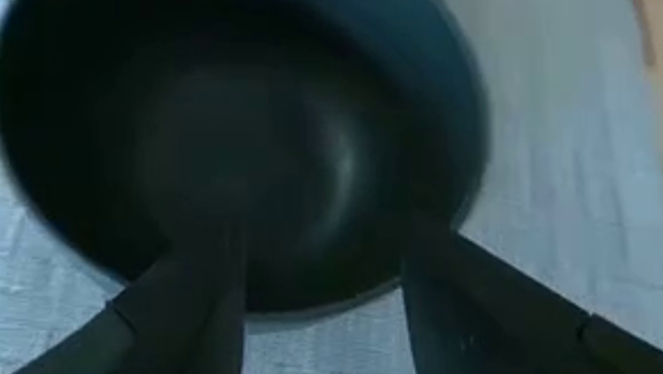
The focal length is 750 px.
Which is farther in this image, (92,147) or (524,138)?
(524,138)

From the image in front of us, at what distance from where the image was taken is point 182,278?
8.2 cm

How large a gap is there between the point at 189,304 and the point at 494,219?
0.827 feet

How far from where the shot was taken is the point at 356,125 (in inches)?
11.25

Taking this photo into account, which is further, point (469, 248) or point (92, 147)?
point (92, 147)

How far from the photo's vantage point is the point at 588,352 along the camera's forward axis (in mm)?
70

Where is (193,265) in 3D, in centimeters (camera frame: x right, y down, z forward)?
(-1.6, 0.9, 8.7)

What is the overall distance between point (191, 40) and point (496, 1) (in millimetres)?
168

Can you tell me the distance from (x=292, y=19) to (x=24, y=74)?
105 mm

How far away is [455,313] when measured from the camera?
88mm

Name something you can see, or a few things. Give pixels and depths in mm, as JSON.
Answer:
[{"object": "bowl", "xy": [237, 108], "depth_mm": 289}]

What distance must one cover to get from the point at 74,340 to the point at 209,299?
15 mm

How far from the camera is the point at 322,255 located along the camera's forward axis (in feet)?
0.881

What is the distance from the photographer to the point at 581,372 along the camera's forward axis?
6.7 centimetres

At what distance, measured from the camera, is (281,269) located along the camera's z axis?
0.874 ft

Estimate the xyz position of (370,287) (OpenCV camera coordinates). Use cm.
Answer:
(1.0, 2.7, 21.0)

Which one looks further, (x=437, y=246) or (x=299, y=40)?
(x=299, y=40)

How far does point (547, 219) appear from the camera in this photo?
0.321 m
